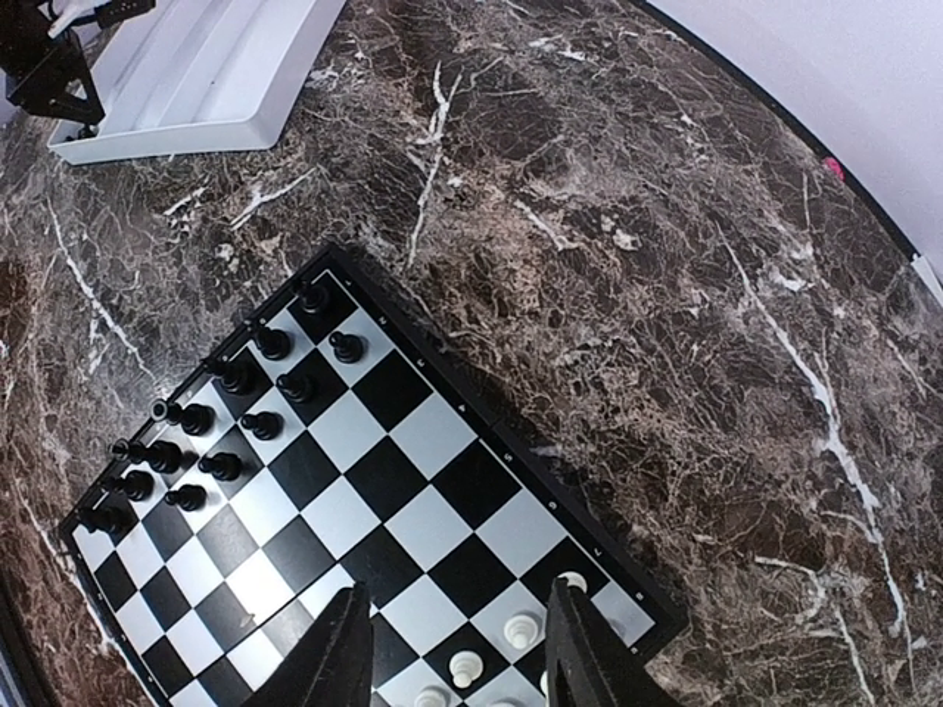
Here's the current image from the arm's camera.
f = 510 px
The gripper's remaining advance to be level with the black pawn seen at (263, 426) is 147 millimeters.
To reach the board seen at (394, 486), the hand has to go left.
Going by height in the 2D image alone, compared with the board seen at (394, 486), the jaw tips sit lower.
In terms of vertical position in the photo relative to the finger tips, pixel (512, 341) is further up.
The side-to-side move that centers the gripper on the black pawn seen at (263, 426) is 103 millimeters left.
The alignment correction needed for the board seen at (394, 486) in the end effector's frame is 32 millimeters left and 76 millimeters down.
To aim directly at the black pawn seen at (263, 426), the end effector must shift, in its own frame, down.
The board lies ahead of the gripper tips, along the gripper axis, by 128 millimeters.
